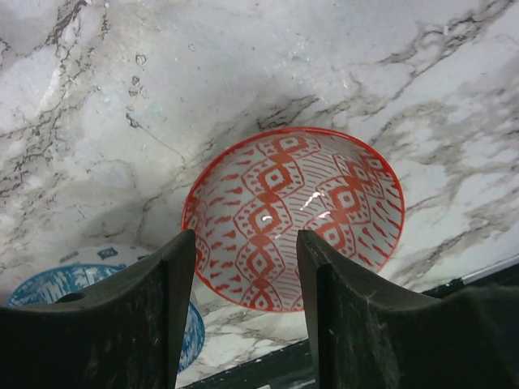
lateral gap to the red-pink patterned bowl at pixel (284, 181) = Right by 2 centimetres
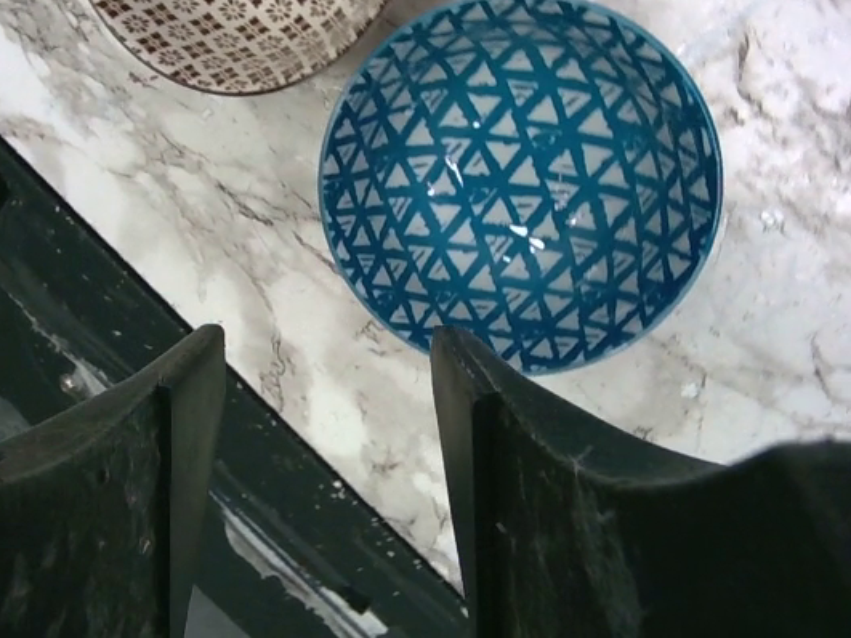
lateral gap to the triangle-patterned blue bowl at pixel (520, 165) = Right by 7 centimetres
